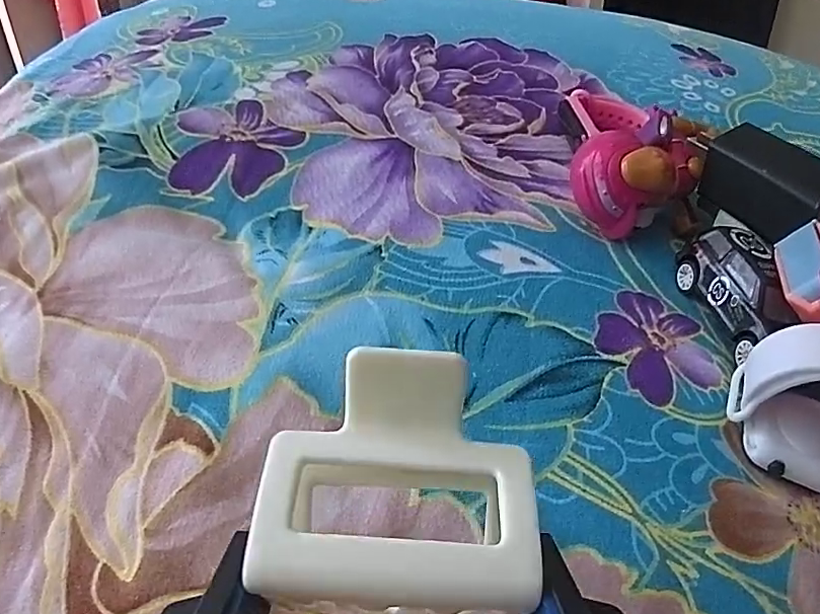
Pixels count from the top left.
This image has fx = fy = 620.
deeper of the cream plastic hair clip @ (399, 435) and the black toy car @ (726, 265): the black toy car
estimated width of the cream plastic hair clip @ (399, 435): 5.0cm
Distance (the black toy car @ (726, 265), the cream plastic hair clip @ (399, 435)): 14.6cm
